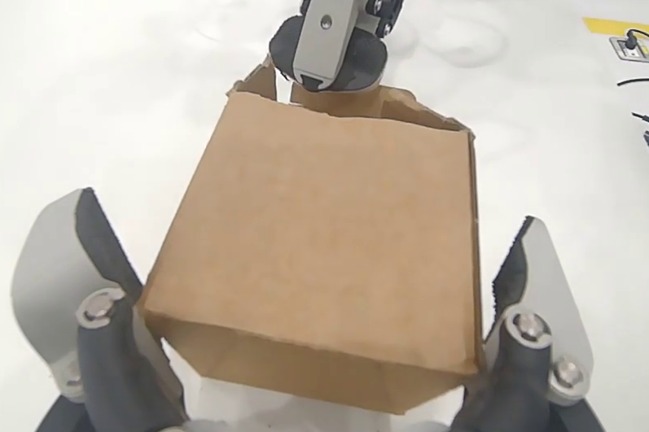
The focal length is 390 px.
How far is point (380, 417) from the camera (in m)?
0.15
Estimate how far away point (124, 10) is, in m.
0.30
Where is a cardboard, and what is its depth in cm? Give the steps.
Location: (315, 266)
Edges: (179, 209), (478, 268)
Span in pixels = sqrt((478 - 179)**2 + (268 - 209)**2) = 305 px
True span ~ 8.0 cm
Depth = focal length * true span / span in pixels = 390 * 8.0 / 305 = 10.2 cm
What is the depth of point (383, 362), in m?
0.09
